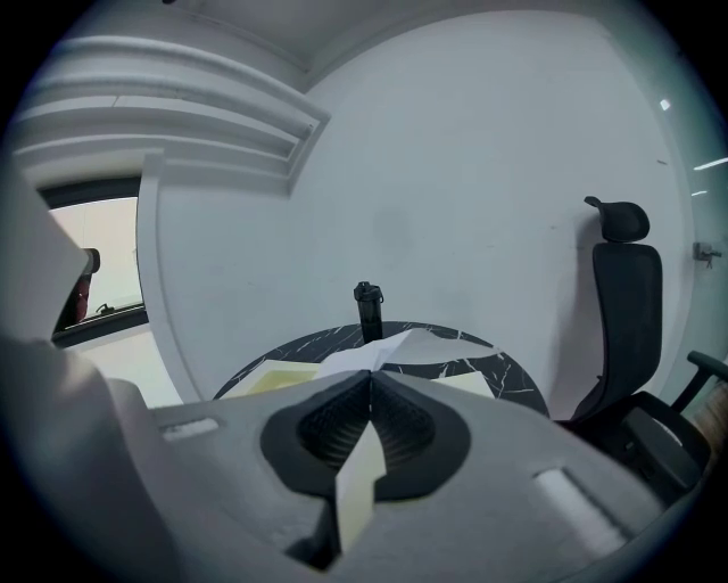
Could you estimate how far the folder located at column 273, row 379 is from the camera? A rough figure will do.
~37 centimetres
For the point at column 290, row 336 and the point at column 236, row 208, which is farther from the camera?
the point at column 290, row 336
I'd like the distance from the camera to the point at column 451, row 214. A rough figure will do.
~68 centimetres
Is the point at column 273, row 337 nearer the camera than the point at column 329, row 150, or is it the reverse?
the point at column 329, row 150
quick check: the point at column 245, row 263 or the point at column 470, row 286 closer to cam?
the point at column 470, row 286
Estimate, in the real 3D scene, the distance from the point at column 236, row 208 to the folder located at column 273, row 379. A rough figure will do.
~115 centimetres
